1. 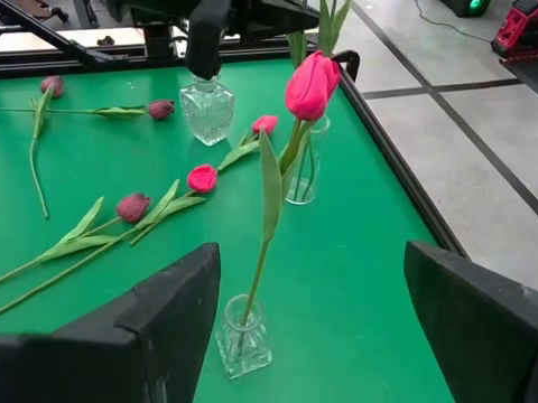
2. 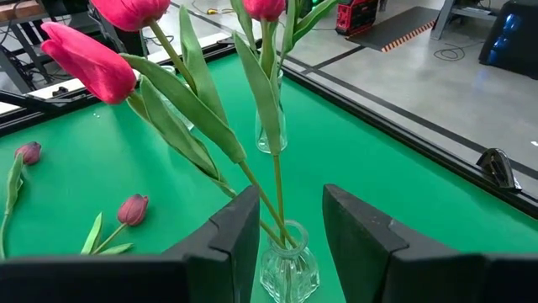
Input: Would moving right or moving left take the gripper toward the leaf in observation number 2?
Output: Left.
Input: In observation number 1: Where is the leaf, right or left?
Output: Left.
